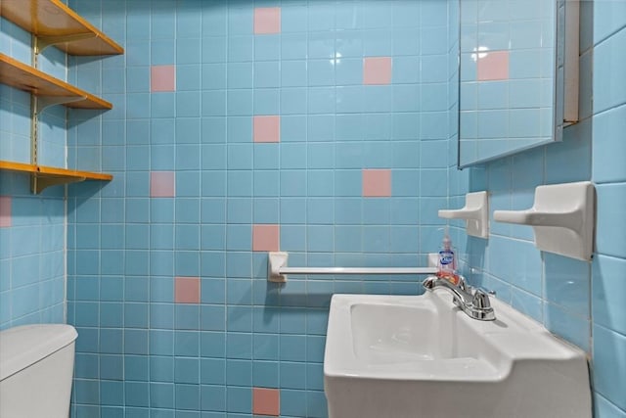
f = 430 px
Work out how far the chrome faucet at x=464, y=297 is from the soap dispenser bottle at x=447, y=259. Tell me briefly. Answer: approx 29.1 cm
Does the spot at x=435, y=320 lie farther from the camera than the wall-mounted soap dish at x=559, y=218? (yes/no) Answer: Yes.
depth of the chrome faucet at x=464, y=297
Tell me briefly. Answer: About 95.8 cm.
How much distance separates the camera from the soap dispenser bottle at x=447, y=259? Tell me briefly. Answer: 124.1 cm, roughly.
